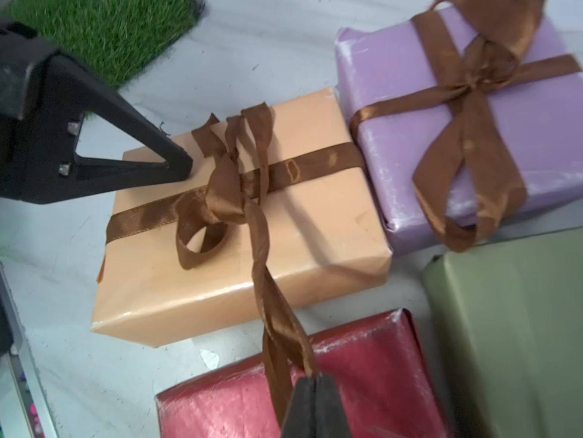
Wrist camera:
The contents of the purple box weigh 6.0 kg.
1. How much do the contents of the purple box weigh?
6.0 kg
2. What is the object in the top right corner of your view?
It is a purple gift box tied with a brown ribbon.
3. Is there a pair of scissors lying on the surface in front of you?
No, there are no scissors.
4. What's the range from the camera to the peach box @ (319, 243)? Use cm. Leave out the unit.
15.8
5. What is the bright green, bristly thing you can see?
A piece of artificial grass
